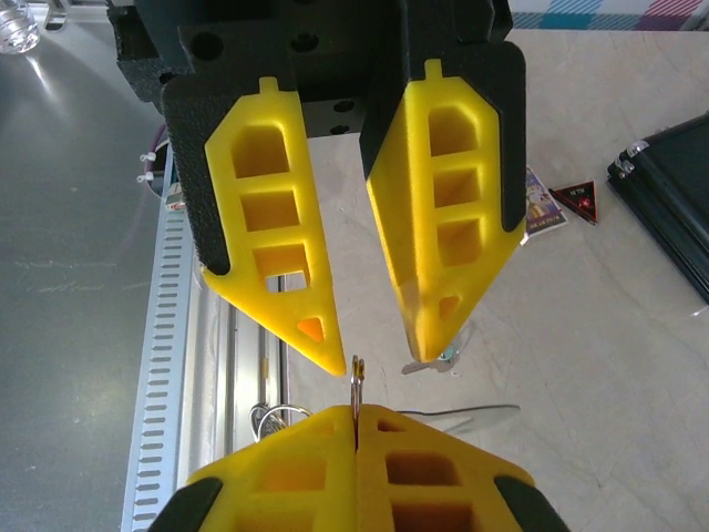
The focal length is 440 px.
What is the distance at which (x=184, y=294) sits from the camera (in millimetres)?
442

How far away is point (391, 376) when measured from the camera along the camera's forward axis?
424 millimetres

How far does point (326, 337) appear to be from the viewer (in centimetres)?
9.5

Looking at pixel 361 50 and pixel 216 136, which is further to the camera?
pixel 361 50

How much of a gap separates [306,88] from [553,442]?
1.357 ft

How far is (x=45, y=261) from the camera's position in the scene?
444 millimetres

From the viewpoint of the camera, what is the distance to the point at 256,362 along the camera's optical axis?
41.9cm

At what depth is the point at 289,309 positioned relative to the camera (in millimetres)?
93

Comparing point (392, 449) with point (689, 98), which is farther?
point (689, 98)

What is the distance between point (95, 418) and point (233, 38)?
406 mm

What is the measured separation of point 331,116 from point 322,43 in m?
0.033

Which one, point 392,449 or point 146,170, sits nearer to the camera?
point 392,449

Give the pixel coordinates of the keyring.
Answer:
[357, 380]

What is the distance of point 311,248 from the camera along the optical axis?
9.1 centimetres

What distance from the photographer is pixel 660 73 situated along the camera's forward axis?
0.648m

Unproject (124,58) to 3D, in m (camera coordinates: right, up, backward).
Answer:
(-0.052, 0.049, -0.100)

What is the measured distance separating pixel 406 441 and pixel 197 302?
0.400m

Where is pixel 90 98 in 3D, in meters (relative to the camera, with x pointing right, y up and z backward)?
(-0.325, 0.213, -0.541)
